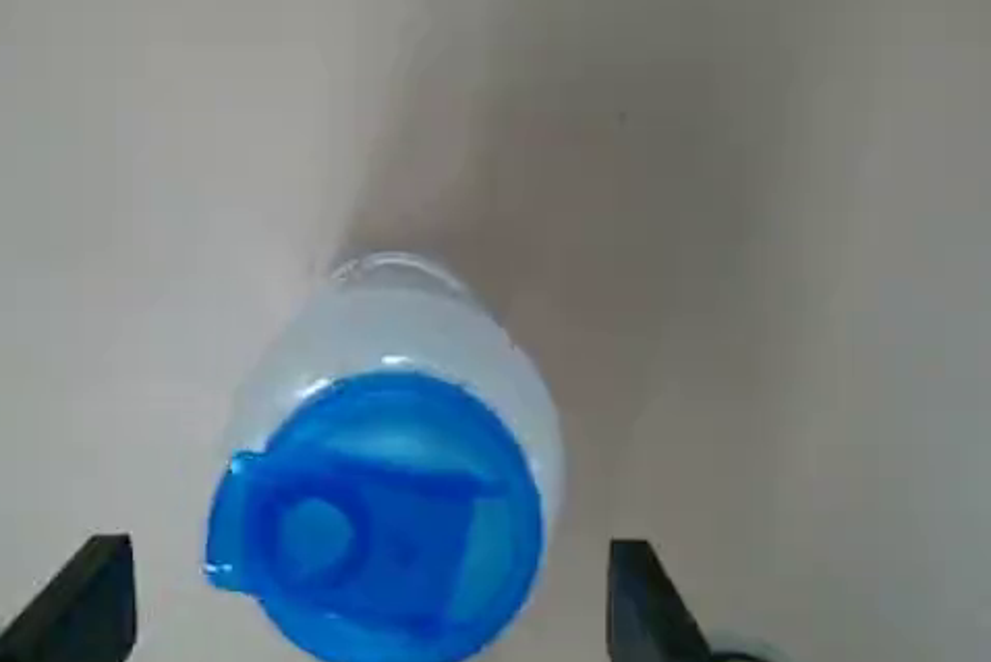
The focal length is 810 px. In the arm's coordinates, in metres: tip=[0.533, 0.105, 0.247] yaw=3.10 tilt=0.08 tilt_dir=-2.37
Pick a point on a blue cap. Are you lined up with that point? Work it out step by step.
Blue cap: at (376, 523)
Spot straight below the gripper: (376, 530)
Gap right in the image ≈ 0.000 m
Gap up in the image ≈ 0.001 m
Image right, in the arm's axes = (cos(yaw), sin(yaw)) = (cos(3.10), sin(3.10)) = (-0.999, 0.042)
Image up, in the arm's axes = (-sin(yaw), cos(yaw)) = (-0.042, -0.999)
Move = gap right * image right + gap up * image up = 0.000 * (-0.999, 0.042) + 0.001 * (-0.042, -0.999) = (0.000, -0.001) m
Goal = tip + move = (0.533, 0.105) + (0.000, -0.001) = (0.533, 0.104) m
Length of the move = sqrt(0.000^2 + (-0.001)^2) = 0.001 m
Lined up (within 0.02 m)? 0.001 < 0.02, so yes
